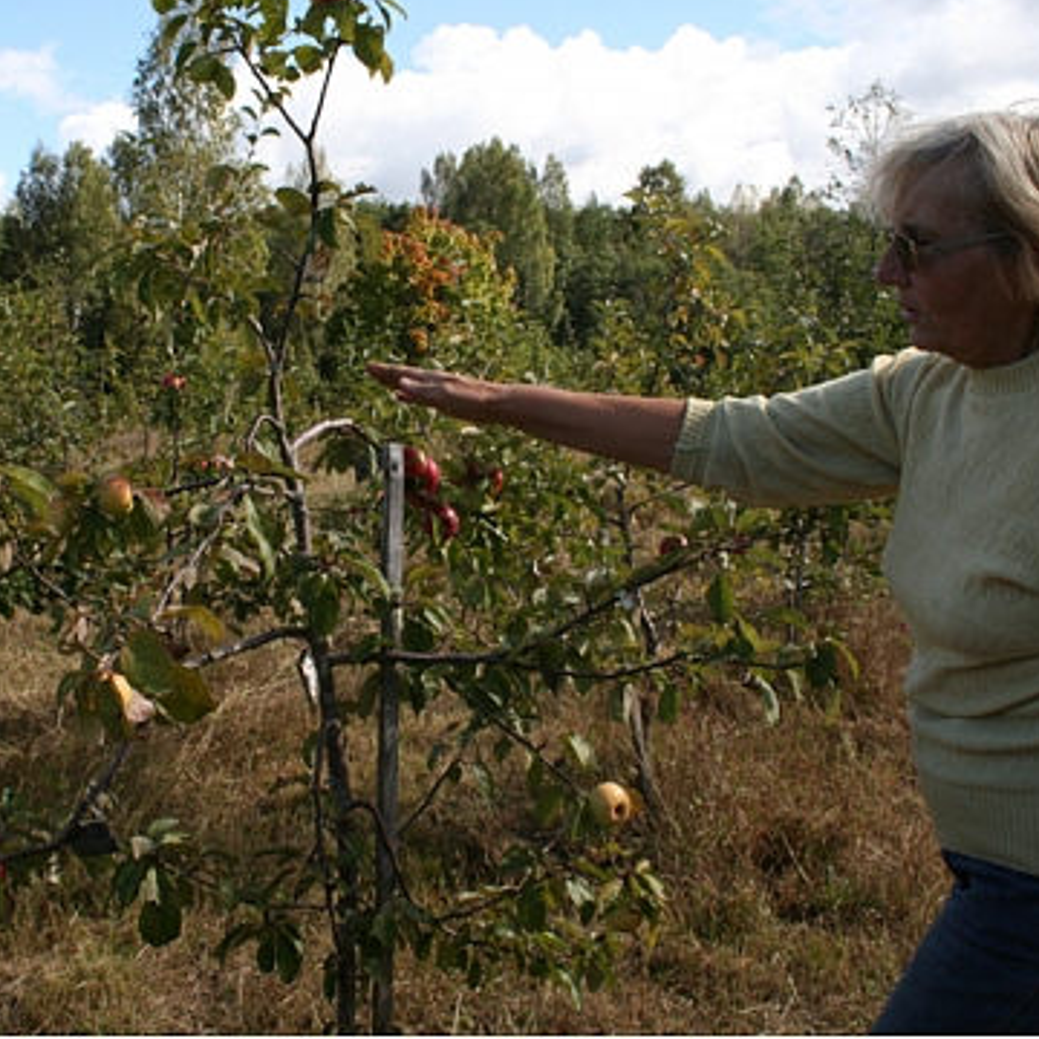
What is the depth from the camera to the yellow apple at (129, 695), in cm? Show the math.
Opposite edges: (101, 676), (151, 720)
True size across the view ~ 5.9 cm
Size in the image = sqrt((151 - 101)**2 + (720 - 676)**2) = 67 px
Focal length ~ 1250 px
Distance from the camera = focal length * true size / size in the image = 1250 * 5.9 / 67 = 110.1 cm
